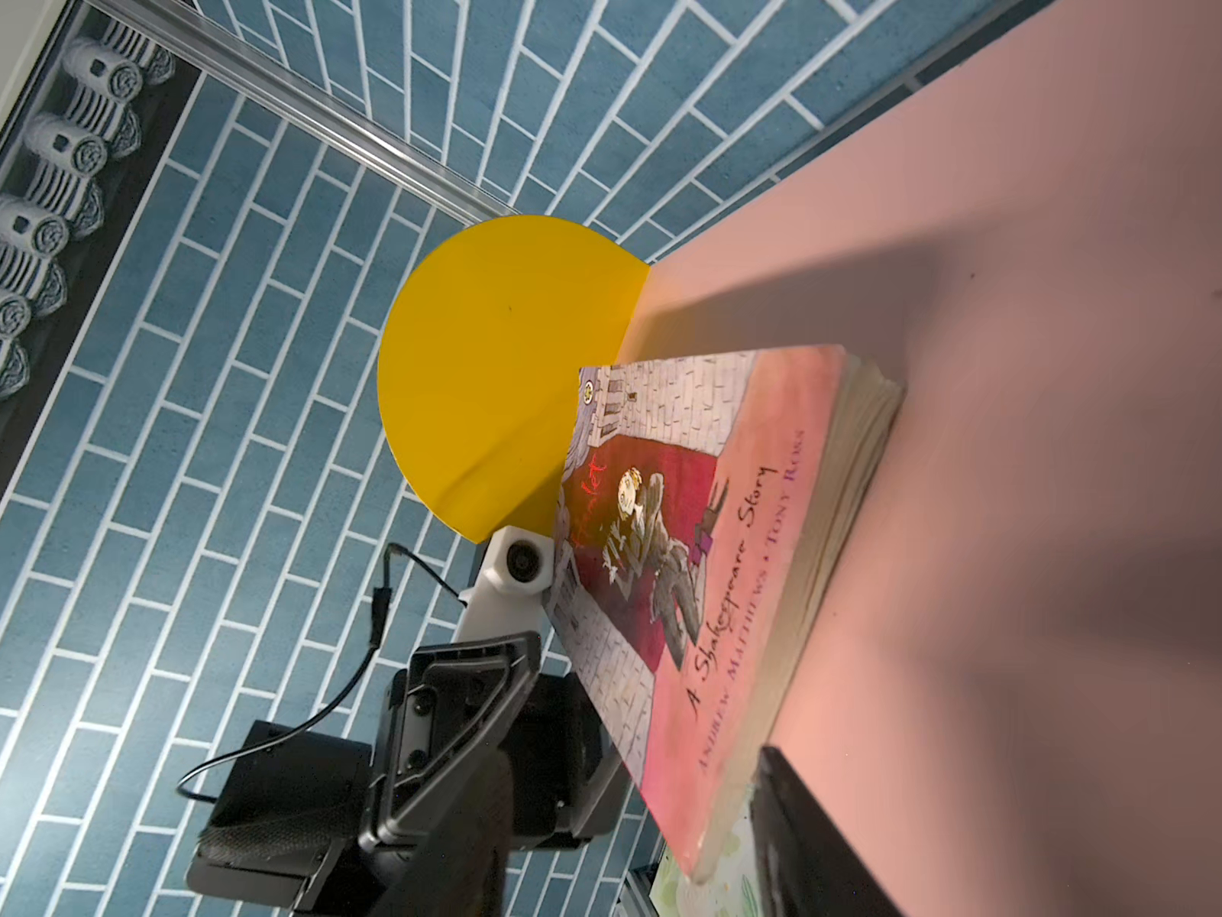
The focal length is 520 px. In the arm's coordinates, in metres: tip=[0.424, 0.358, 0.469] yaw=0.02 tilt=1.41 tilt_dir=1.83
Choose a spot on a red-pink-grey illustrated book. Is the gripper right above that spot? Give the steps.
Red-pink-grey illustrated book: pixel (716, 556)
Spot straight below the gripper: (809, 820)
Gap right in the image ≈ -0.002 m
Gap up in the image ≈ 0.063 m
Image right, in the arm's axes = (cos(yaw), sin(yaw)) = (cos(0.02), sin(0.02)) = (1.000, 0.020)
Image up, in the arm's axes = (-sin(yaw), cos(yaw)) = (-0.020, 1.000)
Move = gap right × image right + gap up × image up = -0.002 × (1.000, 0.020) + 0.063 × (-0.020, 1.000) = (-0.003, 0.063) m
Target = tip + move = (0.424, 0.358) + (-0.003, 0.063) = (0.421, 0.421) m
Distance to move = √((-0.003)² + 0.063²) = 0.063 m
Lined up (within 0.02 m)? 0.063 ≥ 0.02, so no
